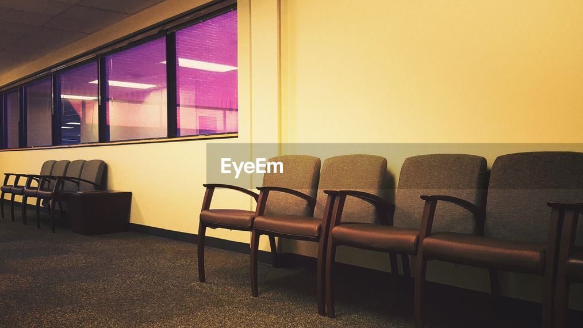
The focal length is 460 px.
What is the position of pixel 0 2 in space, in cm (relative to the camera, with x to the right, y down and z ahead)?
(-332, -185, 543)

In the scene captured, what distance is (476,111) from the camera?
269cm

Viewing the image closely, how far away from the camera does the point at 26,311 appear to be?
8.66 ft

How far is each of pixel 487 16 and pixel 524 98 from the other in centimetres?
55

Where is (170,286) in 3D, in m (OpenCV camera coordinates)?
(-0.82, 0.83, 3.15)

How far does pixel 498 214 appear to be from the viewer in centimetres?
228

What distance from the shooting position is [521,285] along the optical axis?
2.44 metres

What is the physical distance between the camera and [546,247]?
67.6 inches

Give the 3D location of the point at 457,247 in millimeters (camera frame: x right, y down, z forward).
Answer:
(711, 357, 1917)

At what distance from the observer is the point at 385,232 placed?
2257 mm

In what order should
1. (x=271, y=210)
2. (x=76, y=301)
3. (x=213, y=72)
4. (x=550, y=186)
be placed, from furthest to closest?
(x=213, y=72), (x=271, y=210), (x=76, y=301), (x=550, y=186)

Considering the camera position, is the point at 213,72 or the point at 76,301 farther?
the point at 213,72

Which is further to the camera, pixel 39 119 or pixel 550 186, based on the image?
pixel 39 119

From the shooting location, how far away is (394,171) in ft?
10.3

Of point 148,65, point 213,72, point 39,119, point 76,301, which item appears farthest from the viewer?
point 39,119

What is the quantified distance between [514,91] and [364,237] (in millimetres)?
1212

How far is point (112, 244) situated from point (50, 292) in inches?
74.6

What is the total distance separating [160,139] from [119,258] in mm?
1731

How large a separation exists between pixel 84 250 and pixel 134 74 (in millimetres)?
2510

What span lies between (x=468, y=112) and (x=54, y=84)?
752 cm

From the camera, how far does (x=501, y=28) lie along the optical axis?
2.58m

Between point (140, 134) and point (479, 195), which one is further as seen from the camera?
point (140, 134)

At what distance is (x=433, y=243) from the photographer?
6.58ft
